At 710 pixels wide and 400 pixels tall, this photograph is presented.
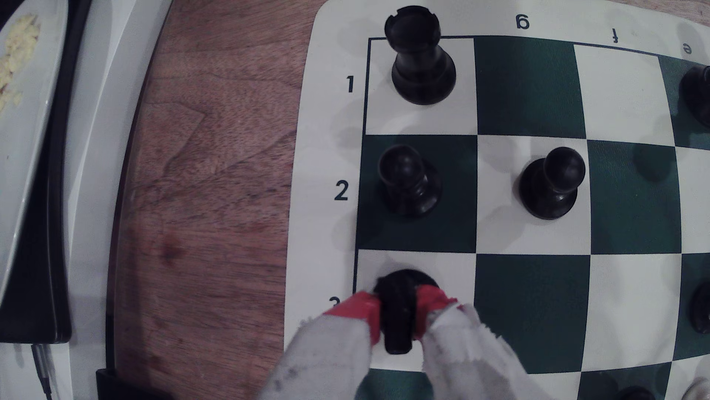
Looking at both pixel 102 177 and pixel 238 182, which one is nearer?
pixel 238 182

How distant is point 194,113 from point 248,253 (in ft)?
0.207

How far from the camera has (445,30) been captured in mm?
150

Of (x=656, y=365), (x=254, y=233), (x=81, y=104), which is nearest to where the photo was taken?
(x=656, y=365)

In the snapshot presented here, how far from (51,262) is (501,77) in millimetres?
218

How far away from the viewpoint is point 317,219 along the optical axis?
14.8cm

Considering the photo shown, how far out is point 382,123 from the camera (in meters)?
0.148

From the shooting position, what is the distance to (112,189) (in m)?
0.212

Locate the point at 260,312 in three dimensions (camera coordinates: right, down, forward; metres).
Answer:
(-0.038, 0.035, 0.148)

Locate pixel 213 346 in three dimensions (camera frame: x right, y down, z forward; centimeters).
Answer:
(-5.8, 5.0, 14.9)

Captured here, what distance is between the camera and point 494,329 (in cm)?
12.9

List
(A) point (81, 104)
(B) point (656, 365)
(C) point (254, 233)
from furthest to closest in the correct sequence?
(A) point (81, 104) → (C) point (254, 233) → (B) point (656, 365)

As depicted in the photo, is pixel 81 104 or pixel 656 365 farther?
pixel 81 104

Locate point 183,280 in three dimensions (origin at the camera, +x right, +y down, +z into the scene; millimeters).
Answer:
(-71, 27, 156)

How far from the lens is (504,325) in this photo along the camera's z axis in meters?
0.129

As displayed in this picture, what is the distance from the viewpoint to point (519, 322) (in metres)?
0.128

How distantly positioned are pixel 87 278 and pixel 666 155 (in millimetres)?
271

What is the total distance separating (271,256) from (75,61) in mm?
192

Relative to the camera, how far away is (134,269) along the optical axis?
0.163 meters

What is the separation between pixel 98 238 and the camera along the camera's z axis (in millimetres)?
204

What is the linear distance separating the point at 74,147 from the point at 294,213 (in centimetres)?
14.9
